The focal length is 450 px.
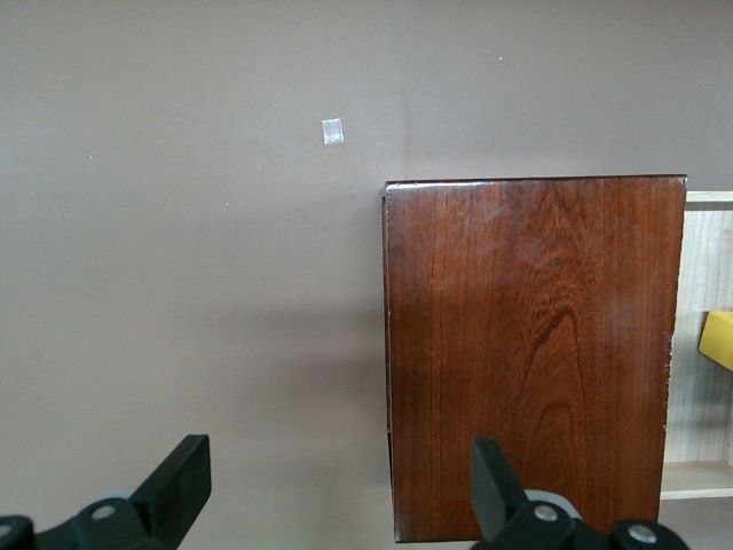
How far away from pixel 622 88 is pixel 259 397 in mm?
627

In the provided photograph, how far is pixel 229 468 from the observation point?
0.636 m

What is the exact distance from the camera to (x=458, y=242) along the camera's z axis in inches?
14.87

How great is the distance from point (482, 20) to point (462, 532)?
0.577 meters

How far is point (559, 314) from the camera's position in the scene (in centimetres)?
38.9

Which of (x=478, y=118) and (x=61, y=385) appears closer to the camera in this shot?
(x=478, y=118)

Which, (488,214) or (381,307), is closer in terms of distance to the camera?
(488,214)

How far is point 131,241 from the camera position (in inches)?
22.94

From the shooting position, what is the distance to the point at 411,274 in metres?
0.382

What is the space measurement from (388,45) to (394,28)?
2.1 cm

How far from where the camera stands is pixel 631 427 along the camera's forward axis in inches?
16.07

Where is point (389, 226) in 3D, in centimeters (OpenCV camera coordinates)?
(1.7, -4.5, 37.5)

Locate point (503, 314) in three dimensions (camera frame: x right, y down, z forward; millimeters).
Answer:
(117, 30, 389)

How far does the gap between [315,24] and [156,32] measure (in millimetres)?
196

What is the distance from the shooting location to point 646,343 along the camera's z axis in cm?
39.4

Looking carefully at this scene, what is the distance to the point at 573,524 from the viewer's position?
0.325 ft

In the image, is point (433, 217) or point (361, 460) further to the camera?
point (361, 460)

